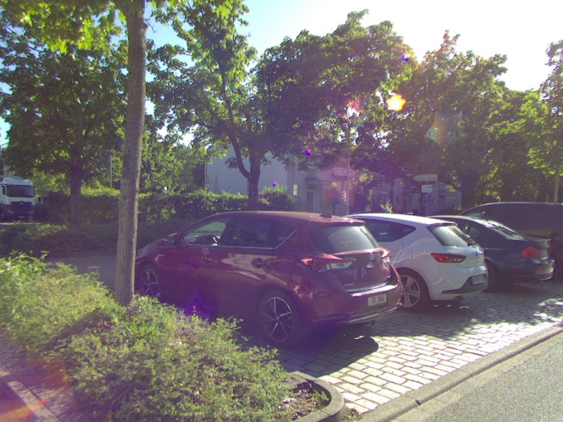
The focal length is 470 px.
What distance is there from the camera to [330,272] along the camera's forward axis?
4.95 m

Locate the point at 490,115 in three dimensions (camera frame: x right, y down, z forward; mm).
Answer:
(13987, -6219, 33276)

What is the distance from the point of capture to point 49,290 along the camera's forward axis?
211 inches

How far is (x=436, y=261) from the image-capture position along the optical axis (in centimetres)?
722

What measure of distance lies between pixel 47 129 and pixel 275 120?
9500 millimetres

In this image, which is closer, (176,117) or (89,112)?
(89,112)

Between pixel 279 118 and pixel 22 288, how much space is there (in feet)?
42.0

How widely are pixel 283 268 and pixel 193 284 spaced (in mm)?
1656

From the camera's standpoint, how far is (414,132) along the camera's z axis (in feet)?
91.9

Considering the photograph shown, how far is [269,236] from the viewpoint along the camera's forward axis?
541cm

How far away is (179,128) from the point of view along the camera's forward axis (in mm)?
20258

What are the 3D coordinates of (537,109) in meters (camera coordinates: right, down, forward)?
(7.26, -2.80, 14.23)

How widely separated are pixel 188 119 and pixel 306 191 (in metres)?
15.6

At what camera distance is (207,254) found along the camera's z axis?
6.10 metres

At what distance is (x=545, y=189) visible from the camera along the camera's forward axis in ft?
143

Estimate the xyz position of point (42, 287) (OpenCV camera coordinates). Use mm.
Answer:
(-2847, 883, 5311)

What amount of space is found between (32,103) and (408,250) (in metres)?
11.8

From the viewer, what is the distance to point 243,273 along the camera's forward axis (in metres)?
5.58

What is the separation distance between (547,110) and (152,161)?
38.2 meters

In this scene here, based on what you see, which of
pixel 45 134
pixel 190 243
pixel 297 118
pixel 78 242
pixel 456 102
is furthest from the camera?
pixel 456 102

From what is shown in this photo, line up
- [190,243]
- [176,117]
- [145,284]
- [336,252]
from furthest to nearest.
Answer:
[176,117]
[145,284]
[190,243]
[336,252]

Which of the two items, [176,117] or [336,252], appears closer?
[336,252]

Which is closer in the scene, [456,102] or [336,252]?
[336,252]
